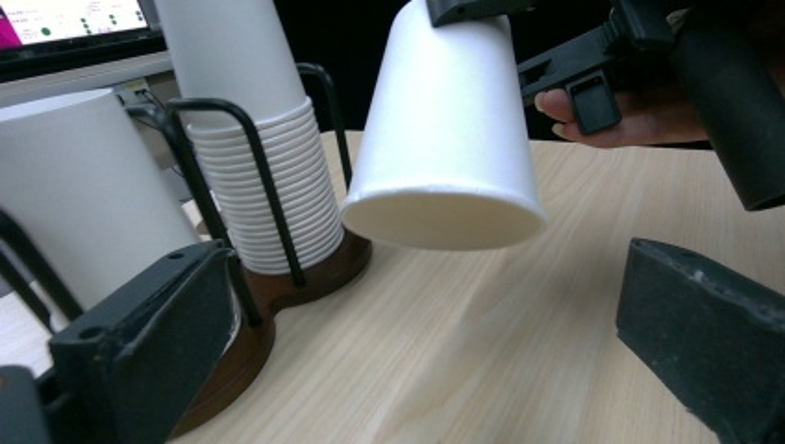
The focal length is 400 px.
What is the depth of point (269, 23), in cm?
21.3
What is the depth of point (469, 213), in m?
0.135
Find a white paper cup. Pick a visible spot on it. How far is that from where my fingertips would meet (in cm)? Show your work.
Where the fingertips would meet: pixel (426, 249), depth ≈ 11.4 cm
White paper cup: pixel (443, 197), depth ≈ 12.4 cm
Ahead = object depth - fingertip depth = 12.4 - 11.4 = 1.0 cm
Right of the fingertips ≈ 0.6 cm
Down from the fingertips ≈ -1.5 cm
Distance = sqrt(ahead^2 + right^2 + down^2) = sqrt(1.0^2 + 0.6^2 + (-1.5)^2) = 1.9 cm
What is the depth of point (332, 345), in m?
0.219
